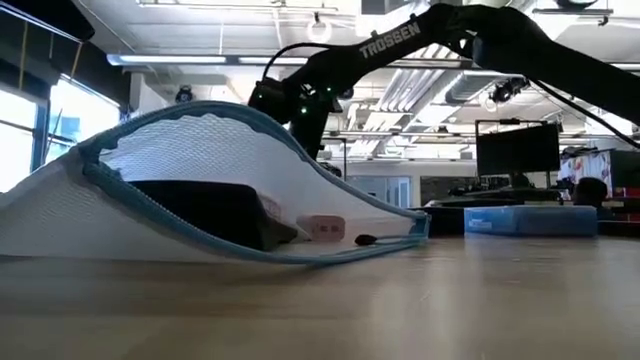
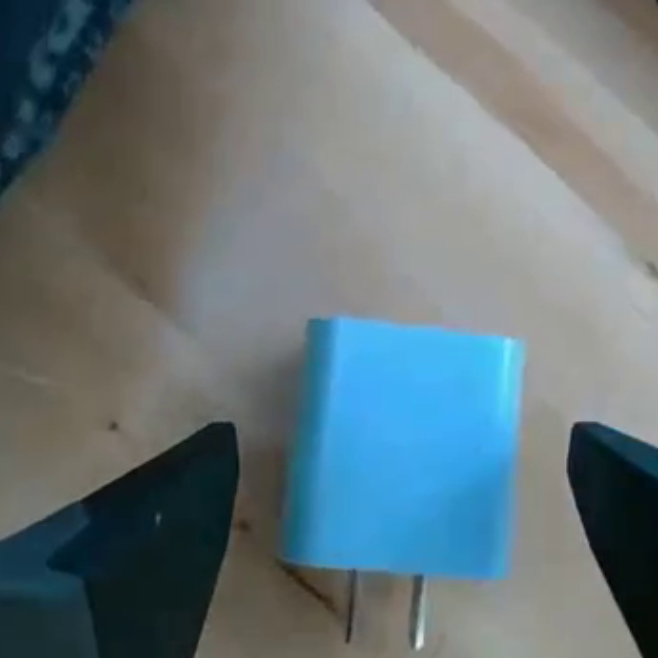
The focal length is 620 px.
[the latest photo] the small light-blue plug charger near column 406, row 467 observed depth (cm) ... 10.3
